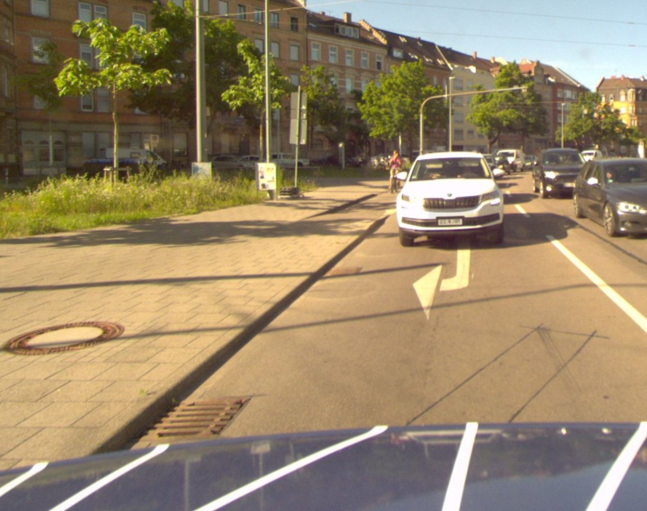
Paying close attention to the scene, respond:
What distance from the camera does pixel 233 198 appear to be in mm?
17204

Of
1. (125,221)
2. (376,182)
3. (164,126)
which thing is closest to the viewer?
(125,221)

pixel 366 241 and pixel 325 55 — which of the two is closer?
pixel 366 241

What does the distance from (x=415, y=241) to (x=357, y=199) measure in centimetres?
1119

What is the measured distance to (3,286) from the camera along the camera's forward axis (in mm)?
7736

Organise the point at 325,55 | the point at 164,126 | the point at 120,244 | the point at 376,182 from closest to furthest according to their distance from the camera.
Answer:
the point at 120,244
the point at 376,182
the point at 164,126
the point at 325,55

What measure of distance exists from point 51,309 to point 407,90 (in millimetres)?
45728

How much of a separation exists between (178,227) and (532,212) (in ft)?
28.1

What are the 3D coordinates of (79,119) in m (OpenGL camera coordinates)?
(-19.15, 11.66, -49.08)

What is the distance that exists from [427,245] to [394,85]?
41259mm

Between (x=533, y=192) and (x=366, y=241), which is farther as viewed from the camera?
(x=533, y=192)

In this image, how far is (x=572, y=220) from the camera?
447 inches

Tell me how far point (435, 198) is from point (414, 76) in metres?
48.3

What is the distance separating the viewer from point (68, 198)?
50.6ft

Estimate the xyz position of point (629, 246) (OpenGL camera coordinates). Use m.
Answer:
(5.17, 0.04, -7.91)

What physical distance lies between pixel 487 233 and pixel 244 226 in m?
6.37

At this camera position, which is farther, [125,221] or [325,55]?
[325,55]

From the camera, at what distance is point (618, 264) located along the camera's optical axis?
6890mm

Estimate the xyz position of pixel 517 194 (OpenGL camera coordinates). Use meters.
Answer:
(7.57, 2.25, -19.02)

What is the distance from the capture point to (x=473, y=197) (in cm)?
827

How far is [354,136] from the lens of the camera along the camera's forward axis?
66455 mm

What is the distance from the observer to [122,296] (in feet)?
23.2

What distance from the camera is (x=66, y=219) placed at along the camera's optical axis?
1451 centimetres
